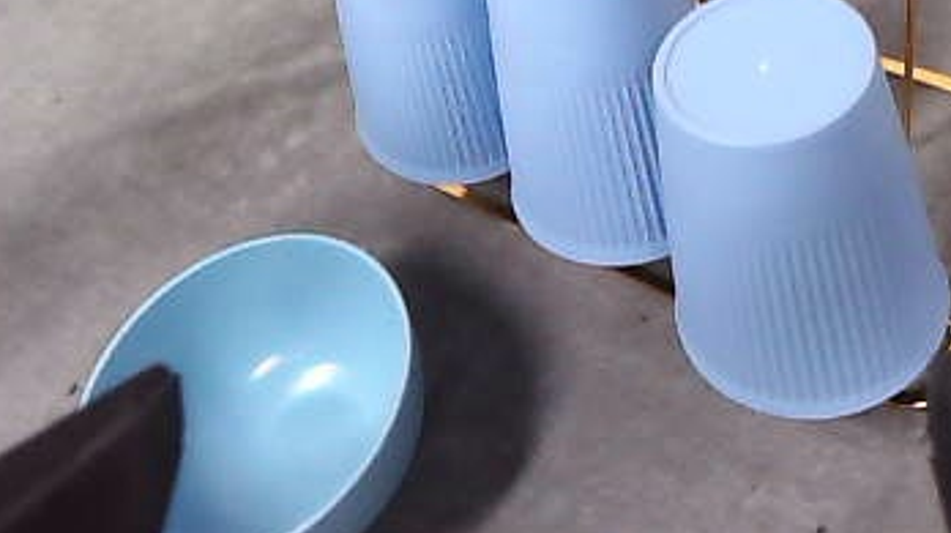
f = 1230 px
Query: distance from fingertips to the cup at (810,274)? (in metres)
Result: 0.200 metres
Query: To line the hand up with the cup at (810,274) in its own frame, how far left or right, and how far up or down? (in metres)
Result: Right 0.064 metres; down 0.081 metres
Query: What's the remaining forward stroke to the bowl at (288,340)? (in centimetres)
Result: 28.8 centimetres
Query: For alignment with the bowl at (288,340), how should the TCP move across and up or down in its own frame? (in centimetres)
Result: Left 9.8 centimetres; down 17.3 centimetres
